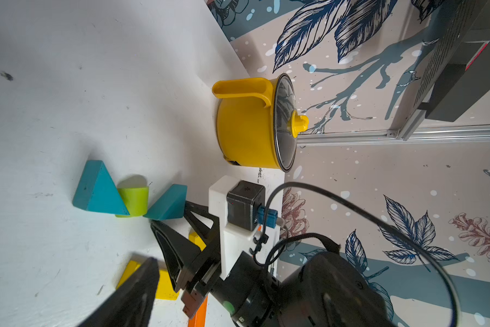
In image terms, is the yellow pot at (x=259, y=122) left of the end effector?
Nope.
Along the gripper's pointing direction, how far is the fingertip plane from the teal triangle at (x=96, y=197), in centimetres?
6.6 cm.
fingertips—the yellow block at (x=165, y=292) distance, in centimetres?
20.5 cm.
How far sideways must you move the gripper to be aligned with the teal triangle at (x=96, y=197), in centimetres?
11.9 cm to the left.
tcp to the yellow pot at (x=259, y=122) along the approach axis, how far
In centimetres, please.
23.2 cm.
